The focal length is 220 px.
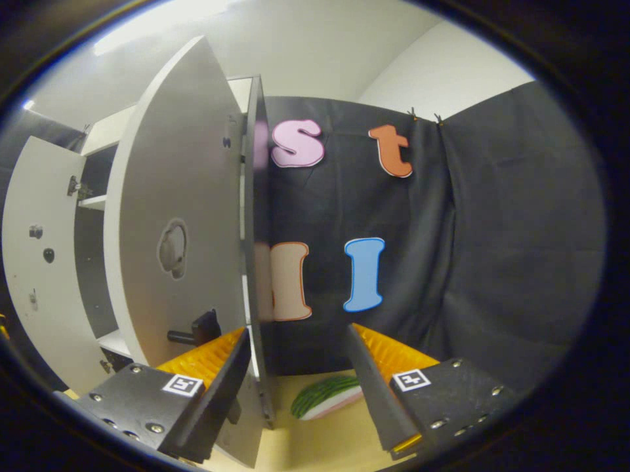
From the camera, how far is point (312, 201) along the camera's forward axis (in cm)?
71.5

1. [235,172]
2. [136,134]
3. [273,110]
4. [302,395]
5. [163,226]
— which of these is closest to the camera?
[136,134]

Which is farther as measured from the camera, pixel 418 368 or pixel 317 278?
pixel 317 278

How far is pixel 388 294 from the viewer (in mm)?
765

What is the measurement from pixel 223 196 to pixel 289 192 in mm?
464

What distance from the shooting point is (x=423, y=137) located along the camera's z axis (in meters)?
0.828

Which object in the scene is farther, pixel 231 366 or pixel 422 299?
pixel 422 299

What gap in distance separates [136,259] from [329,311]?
72.5cm

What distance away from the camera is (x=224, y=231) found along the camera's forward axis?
256mm

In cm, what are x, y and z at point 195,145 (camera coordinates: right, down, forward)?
(-11.1, -10.0, 15.9)

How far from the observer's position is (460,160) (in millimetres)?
767

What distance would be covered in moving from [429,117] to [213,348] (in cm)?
140.6

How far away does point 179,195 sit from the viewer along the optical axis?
14.0 centimetres

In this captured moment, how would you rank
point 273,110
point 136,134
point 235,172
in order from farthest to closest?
point 273,110 > point 235,172 > point 136,134

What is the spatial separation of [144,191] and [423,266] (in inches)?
34.87

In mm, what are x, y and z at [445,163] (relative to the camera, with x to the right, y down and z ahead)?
(649, -402, 837)

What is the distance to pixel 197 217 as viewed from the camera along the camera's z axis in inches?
6.90

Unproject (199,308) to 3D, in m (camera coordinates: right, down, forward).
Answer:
(-0.105, 0.076, 0.162)

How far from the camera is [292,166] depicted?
0.707 meters

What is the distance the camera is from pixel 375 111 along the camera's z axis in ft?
2.649

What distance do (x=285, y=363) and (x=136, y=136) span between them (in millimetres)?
910

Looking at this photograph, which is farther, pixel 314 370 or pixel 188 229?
pixel 314 370

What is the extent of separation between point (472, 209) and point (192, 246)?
0.977 meters
